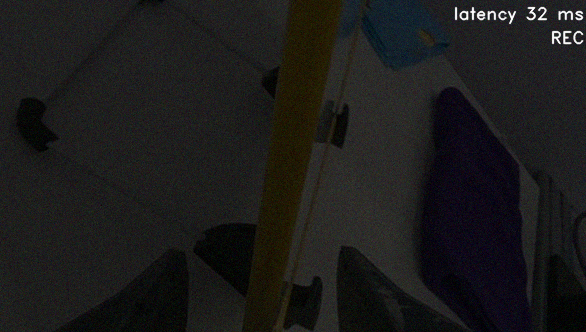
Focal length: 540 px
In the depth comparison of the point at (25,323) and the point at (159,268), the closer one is the point at (159,268).
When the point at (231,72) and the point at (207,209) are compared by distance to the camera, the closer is the point at (207,209).
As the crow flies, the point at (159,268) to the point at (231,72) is 26 cm.
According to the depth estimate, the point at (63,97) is 26 cm from the camera.
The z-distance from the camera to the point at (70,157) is 24 cm.
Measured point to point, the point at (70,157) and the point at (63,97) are 3 cm apart.
